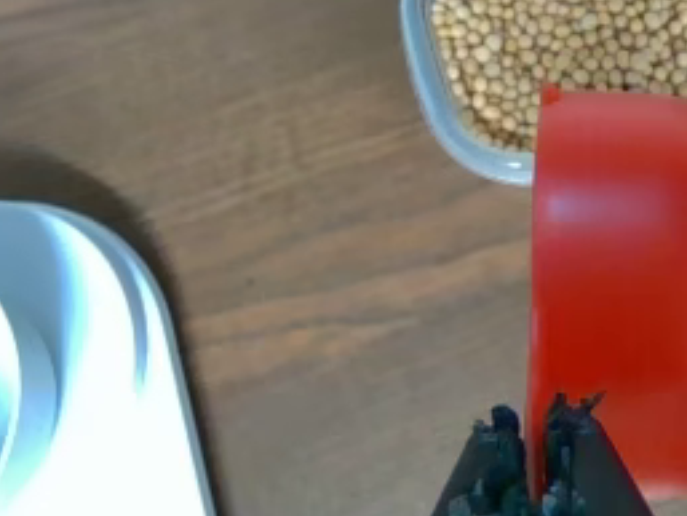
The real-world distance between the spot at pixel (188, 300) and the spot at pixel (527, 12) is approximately 19.5 centimeters.
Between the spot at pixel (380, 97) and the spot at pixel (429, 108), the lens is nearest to the spot at pixel (429, 108).
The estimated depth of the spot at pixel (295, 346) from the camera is 39.0 centimeters.
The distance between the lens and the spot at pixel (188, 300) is 40.6 centimeters.
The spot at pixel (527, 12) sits 34.1 centimeters from the camera.
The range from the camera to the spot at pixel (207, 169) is 41.9 centimeters.
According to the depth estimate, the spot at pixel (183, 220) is 41.5 centimeters from the camera.
